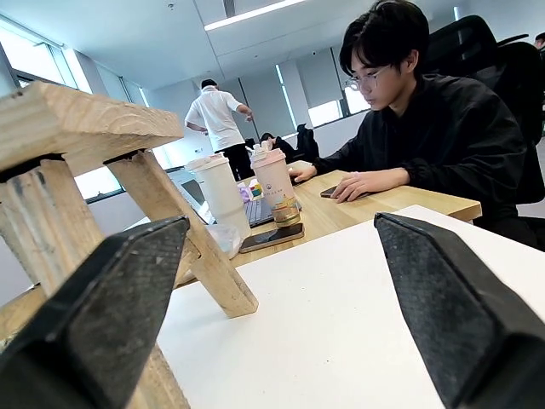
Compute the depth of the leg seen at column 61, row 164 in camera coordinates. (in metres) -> 0.125 metres
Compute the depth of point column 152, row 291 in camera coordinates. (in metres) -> 0.074 metres
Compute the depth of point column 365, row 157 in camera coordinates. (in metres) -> 0.917 metres
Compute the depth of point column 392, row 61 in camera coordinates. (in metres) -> 0.670 metres
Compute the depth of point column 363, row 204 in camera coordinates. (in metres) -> 0.621 metres
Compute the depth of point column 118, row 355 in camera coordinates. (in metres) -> 0.061 metres
